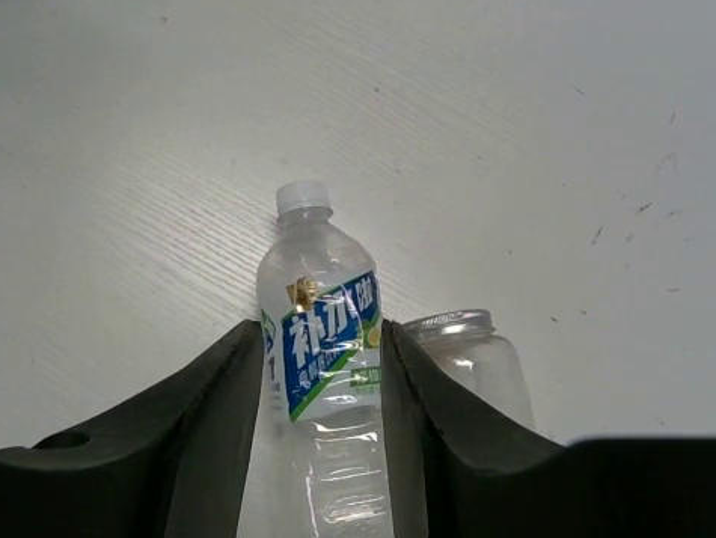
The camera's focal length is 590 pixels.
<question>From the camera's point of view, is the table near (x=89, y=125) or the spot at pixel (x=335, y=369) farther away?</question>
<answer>table near (x=89, y=125)</answer>
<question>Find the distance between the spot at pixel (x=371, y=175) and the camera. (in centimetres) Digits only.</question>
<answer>39.0</answer>
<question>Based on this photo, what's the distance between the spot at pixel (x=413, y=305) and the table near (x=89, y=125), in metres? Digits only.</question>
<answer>0.234</answer>
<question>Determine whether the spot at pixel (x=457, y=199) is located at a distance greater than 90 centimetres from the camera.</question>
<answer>No</answer>
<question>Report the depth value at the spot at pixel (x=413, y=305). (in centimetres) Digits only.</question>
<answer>37.4</answer>
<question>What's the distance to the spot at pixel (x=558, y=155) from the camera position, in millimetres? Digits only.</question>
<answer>417</answer>
